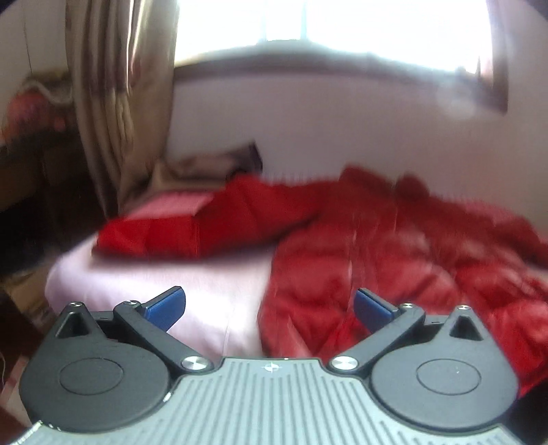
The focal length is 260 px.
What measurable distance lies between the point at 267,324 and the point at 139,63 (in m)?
0.874

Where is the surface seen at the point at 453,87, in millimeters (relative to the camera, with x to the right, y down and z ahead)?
(544, -420, 542)

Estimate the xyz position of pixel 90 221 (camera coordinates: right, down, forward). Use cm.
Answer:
(-74.0, -2.7, 86.1)

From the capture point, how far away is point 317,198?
0.452 m

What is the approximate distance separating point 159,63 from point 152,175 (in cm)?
39.4

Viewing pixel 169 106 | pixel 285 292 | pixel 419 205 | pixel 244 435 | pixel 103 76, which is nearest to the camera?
pixel 244 435

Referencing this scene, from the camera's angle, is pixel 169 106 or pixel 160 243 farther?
pixel 169 106

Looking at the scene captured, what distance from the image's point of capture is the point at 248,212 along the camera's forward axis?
0.409 metres

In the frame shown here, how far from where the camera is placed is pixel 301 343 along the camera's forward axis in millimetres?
236

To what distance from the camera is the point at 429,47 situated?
1.794ft

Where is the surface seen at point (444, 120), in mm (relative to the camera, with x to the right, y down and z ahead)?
(516, -323, 597)

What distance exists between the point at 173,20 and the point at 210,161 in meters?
0.547

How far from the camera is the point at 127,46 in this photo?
1.805ft

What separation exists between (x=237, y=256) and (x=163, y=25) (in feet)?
2.695

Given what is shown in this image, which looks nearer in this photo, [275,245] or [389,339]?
[389,339]

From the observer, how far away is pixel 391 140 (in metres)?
0.676

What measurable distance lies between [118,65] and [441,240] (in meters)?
0.962

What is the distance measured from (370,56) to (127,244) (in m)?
0.762

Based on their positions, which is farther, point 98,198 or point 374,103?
point 98,198

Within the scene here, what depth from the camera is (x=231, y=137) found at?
0.798 m

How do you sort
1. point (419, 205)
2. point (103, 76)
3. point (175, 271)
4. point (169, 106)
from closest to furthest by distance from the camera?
1. point (175, 271)
2. point (419, 205)
3. point (103, 76)
4. point (169, 106)

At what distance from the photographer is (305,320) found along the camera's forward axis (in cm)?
25.7

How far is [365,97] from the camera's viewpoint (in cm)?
64.2
